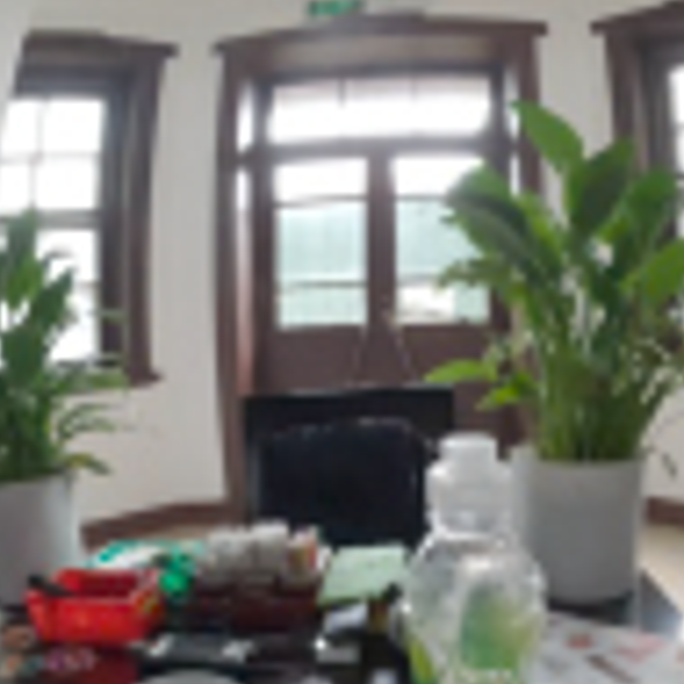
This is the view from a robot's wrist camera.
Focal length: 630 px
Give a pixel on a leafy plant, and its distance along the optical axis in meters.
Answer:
(586,486), 0.59m
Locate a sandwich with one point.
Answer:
I can't see the sandwich here.
